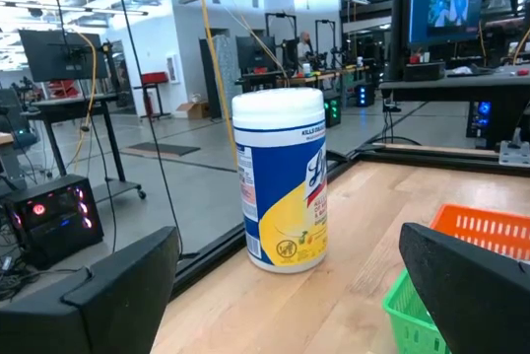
Q1. How far to go forward till I'm level with the orange tray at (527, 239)?
A1. Approximately 21.6 cm.

Q2. how far sideways is the orange tray from the tool tip
A2. That's 29.3 cm to the right.

